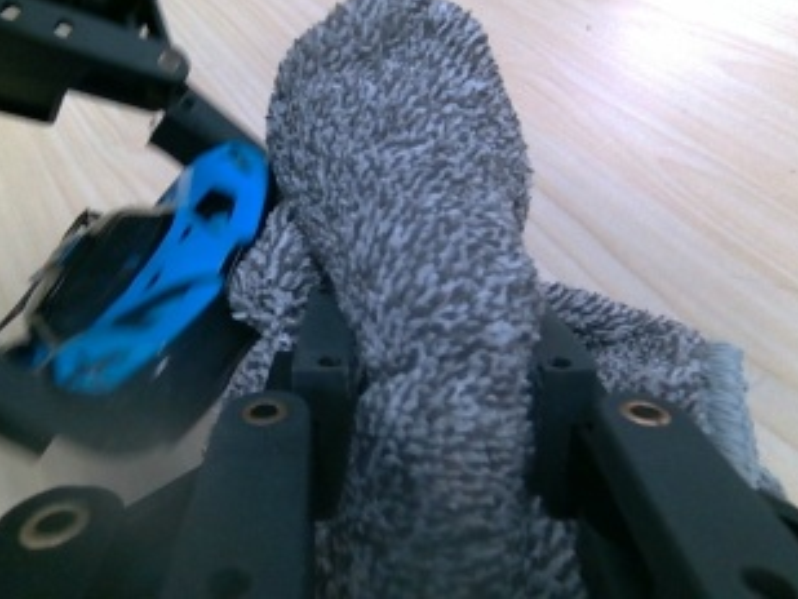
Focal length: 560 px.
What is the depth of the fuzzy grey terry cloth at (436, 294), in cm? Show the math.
Real span ≈ 9.2 cm
Opposite edges: (299, 37), (575, 554)
Span in the image = √((575 − 299)² + (554 − 37)²) = 586 px
Distance = focal length × real span ÷ span in the image = 560 × 9.2 ÷ 586 = 8.8 cm
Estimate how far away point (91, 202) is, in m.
0.293
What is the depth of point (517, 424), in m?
0.073
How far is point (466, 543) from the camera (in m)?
0.070
